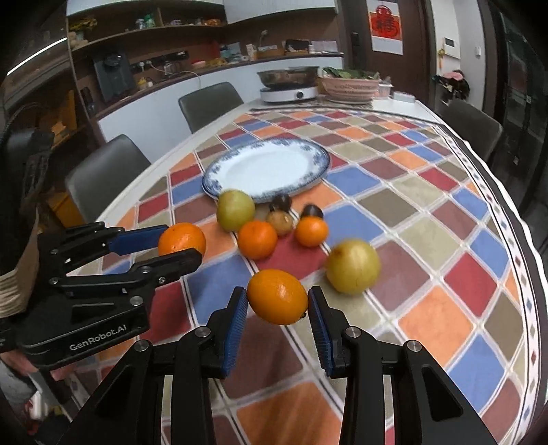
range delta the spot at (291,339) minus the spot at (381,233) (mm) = -61
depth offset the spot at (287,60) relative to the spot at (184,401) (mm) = 1368
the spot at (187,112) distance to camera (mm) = 762
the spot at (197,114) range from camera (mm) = 797
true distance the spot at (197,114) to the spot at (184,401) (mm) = 1021
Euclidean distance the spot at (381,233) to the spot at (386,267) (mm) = 46
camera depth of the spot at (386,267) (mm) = 191
